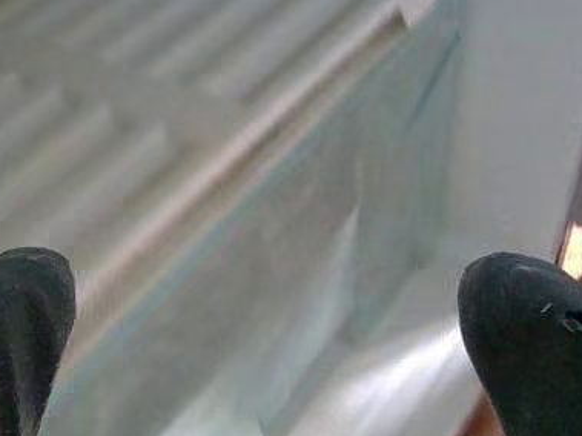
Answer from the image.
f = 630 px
**Is the spot at pixel [498, 201] nearer the camera than the spot at pixel [287, 122], or is it the reverse?
A. the spot at pixel [498, 201] B. the spot at pixel [287, 122]**
B

**Is the spot at pixel [412, 165] nearer the camera than the spot at pixel [409, 69], or is it the reverse?
A. the spot at pixel [412, 165] B. the spot at pixel [409, 69]**
B

**Is the spot at pixel [200, 188] nearer the camera than the spot at pixel [430, 346], or is it the reverse?
A. the spot at pixel [200, 188] B. the spot at pixel [430, 346]**
A

**I'd like the distance from the camera to the spot at pixel [573, 231].
A. 715 millimeters B. 450 millimeters**
B

**How far from the spot at pixel [287, 122] is the spot at pixel [412, 165]?
A. 160 millimeters B. 111 millimeters**
A

**how far between the spot at pixel [409, 69] and the spot at pixel [200, 188]
A. 155 millimeters B. 78 millimeters C. 309 millimeters D. 39 millimeters**
A

